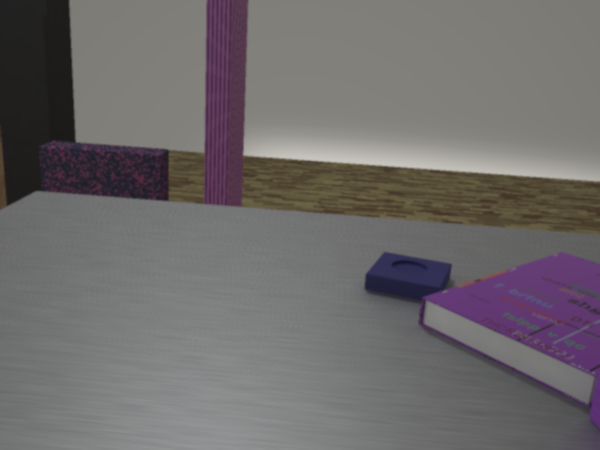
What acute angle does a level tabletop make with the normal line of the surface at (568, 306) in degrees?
90
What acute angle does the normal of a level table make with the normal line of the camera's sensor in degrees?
73
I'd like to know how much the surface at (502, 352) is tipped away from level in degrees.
90
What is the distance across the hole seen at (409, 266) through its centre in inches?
1.2
